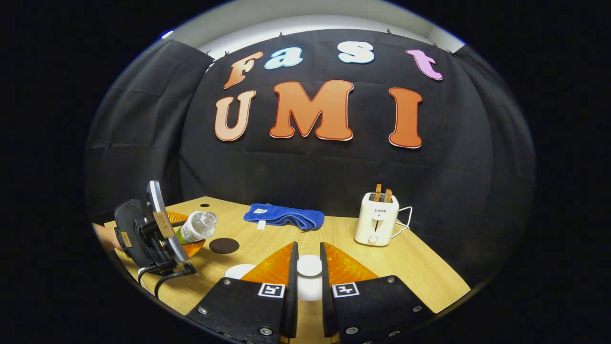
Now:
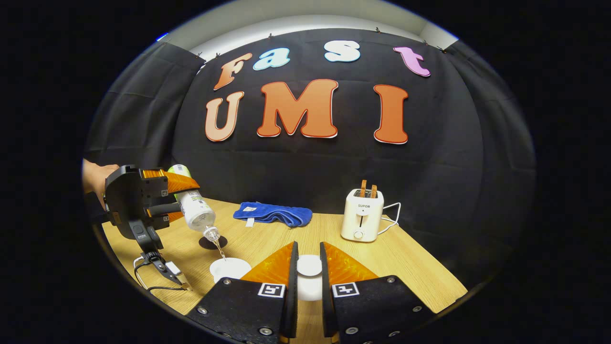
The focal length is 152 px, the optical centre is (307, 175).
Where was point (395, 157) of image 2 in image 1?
[409, 162]
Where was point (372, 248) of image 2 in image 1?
[385, 252]
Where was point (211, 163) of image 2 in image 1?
[221, 163]
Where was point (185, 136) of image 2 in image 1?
[194, 135]
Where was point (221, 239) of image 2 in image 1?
[233, 242]
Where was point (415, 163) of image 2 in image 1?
[427, 167]
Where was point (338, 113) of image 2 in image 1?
[353, 115]
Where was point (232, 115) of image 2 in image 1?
[244, 114]
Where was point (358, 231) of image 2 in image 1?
[372, 235]
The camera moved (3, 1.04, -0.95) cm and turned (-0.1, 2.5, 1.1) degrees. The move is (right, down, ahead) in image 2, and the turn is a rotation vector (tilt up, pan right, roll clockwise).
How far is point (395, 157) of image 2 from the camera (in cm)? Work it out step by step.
Same point in image 1: (409, 162)
Lens distortion: too large to triangulate
Depth by eye ~ 53.6 cm
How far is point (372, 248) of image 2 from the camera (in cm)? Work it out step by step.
Same point in image 1: (385, 252)
Lens distortion: too large to triangulate
Depth by eye ~ 38.4 cm
